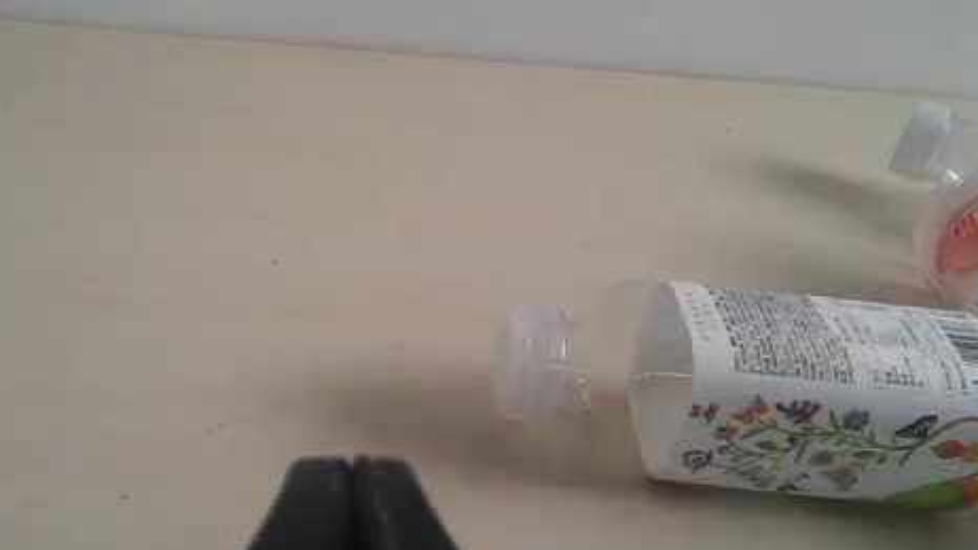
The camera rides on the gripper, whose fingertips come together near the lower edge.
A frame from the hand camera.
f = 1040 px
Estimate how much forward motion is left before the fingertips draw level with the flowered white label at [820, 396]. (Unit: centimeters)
20 centimeters.

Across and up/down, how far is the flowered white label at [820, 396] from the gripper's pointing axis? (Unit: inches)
6 inches to the right; 4 inches down.

